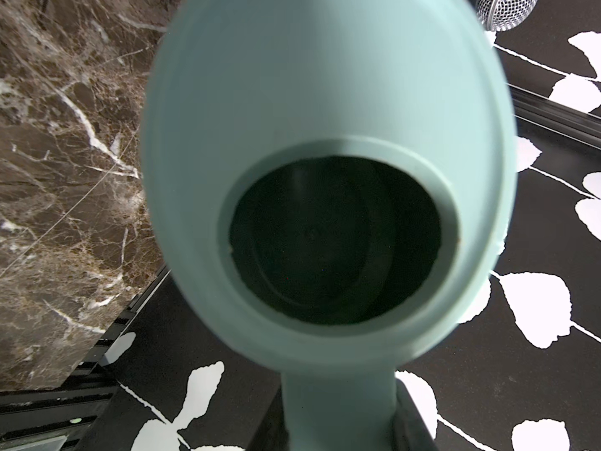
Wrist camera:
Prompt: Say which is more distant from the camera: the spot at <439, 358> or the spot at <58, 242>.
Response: the spot at <439, 358>

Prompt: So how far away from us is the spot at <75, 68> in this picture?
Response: 0.237 m

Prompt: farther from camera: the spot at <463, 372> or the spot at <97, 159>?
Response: the spot at <463, 372>

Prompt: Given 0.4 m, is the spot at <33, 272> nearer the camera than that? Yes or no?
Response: yes

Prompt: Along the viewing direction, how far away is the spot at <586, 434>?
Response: 0.303 m

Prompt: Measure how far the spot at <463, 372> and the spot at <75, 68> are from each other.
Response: 0.504 m

